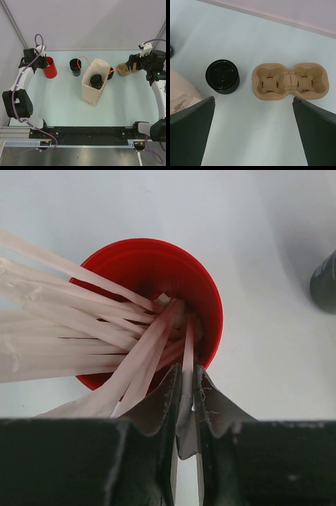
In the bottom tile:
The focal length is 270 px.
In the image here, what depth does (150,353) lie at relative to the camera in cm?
20.4

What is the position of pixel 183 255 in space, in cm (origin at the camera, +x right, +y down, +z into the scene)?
(1.0, -5.4, 17.8)

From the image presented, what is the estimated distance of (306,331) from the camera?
0.316 meters

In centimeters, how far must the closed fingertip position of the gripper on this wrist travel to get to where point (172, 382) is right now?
3.5

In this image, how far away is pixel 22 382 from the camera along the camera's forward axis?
32.9 centimetres

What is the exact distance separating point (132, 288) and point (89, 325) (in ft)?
0.297

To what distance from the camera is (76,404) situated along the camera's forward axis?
14.0 cm

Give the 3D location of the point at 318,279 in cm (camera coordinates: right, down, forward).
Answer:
(16.6, -6.4, 28.7)

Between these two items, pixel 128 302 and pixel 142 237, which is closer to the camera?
pixel 128 302

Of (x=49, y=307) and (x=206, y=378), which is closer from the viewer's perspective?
(x=206, y=378)

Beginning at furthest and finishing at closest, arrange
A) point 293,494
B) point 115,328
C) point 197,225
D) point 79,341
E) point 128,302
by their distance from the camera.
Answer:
point 197,225, point 128,302, point 115,328, point 79,341, point 293,494

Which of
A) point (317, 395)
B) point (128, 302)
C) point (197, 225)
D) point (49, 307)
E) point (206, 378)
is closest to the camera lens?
point (206, 378)

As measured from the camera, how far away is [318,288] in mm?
292

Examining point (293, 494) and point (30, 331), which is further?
point (30, 331)

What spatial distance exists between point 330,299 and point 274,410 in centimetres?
13.9

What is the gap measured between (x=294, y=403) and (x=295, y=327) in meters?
0.090

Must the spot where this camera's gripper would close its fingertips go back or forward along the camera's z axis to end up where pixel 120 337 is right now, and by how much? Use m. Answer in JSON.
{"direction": "forward", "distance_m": 0.051}

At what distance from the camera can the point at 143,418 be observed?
0.079m

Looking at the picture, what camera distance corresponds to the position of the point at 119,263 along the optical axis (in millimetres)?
207

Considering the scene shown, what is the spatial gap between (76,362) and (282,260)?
272mm

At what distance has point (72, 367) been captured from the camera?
0.545 feet

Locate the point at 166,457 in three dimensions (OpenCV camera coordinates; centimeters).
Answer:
(0.0, 2.6, 6.0)

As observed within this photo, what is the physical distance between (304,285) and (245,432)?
1.102ft

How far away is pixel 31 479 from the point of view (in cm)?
3.1

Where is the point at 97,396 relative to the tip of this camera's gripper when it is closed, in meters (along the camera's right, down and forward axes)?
(-0.047, 0.012, -0.001)

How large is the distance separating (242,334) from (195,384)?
220mm

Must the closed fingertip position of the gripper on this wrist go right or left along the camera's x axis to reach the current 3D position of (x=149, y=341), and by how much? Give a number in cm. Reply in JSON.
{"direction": "left", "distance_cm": 2.4}
